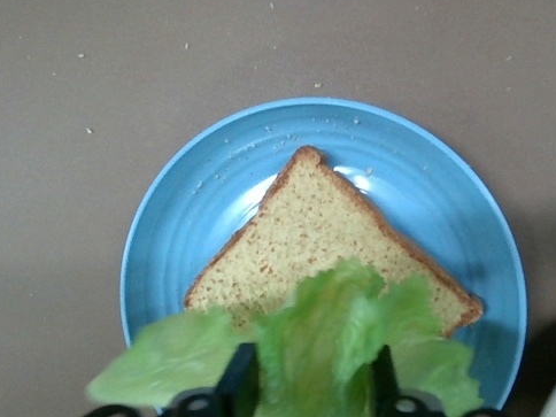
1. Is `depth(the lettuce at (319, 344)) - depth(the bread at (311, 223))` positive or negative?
negative
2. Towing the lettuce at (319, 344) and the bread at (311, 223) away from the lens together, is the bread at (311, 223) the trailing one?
no
